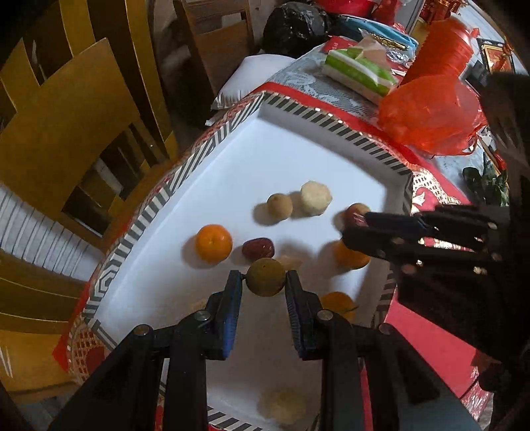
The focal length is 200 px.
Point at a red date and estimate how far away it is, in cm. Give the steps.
Position in the image: (257, 249)
Endpoints: (242, 252), (274, 245)
Size in the image = √((274 − 242)² + (252 − 245)²) = 33 px
Real size ≈ 2.8 cm
Distance from the camera = focal length × real size / size in the image = 200 × 2.8 / 33 = 17.0 cm
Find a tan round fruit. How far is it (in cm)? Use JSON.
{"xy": [265, 277], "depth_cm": 10.8}
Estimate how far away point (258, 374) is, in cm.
14.0
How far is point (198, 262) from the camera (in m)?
0.174
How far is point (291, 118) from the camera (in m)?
0.241
